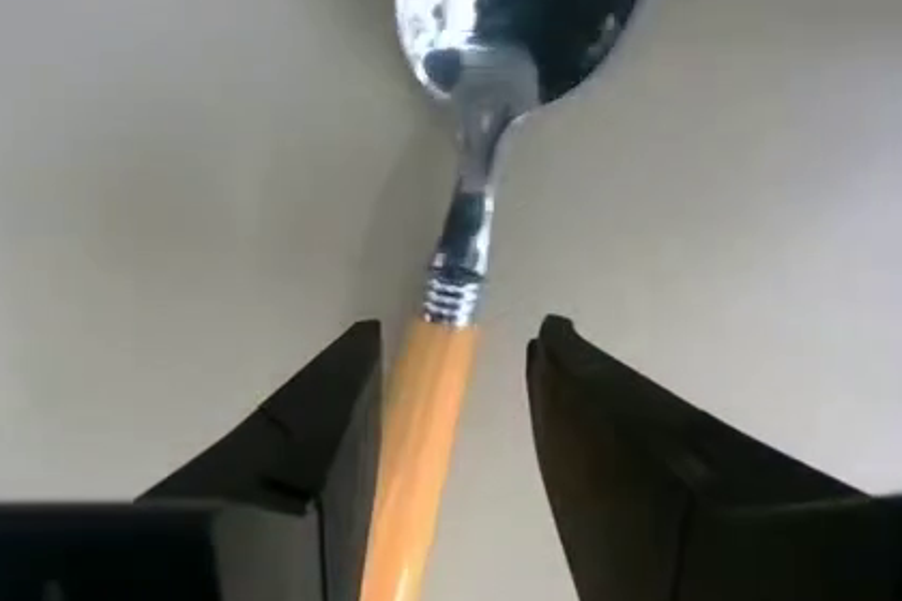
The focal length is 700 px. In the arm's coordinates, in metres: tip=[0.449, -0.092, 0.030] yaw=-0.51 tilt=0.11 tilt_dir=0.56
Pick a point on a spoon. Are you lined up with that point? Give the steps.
Spoon: pixel (488, 114)
Spot straight below the gripper: (452, 308)
Gap right in the image ≈ 0.006 m
Gap up in the image ≈ 0.037 m
Image right, in the arm's axes = (cos(yaw), sin(yaw)) = (cos(-0.51), sin(-0.51)) = (0.873, -0.488)
Image up, in the arm's axes = (-sin(yaw), cos(yaw)) = (0.488, 0.873)
Move = gap right * image right + gap up * image up = 0.006 * (0.873, -0.488) + 0.037 * (0.488, 0.873) = (0.023, 0.029) m
New position = tip + move = (0.449, -0.092) + (0.023, 0.029) = (0.472, -0.063) m
Distance to move = sqrt(0.023^2 + 0.029^2) = 0.037 m
Lined up (within 0.02 m)? 0.037 >= 0.02, so no
